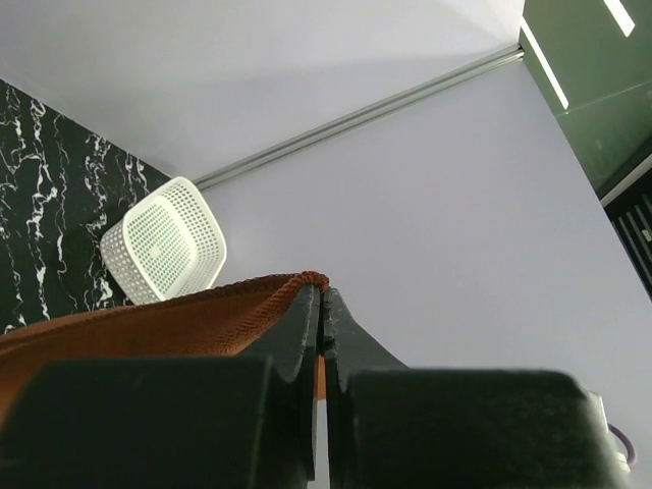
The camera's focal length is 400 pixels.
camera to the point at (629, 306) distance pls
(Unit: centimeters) 79.5 centimeters.
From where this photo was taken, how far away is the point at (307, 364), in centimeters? 7.9 centimeters.
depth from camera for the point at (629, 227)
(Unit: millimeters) 2348 millimeters.
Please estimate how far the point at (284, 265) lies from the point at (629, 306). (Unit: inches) 29.7 inches.
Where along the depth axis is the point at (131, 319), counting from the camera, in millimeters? 175 millimeters.
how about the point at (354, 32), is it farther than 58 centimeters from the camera Yes.
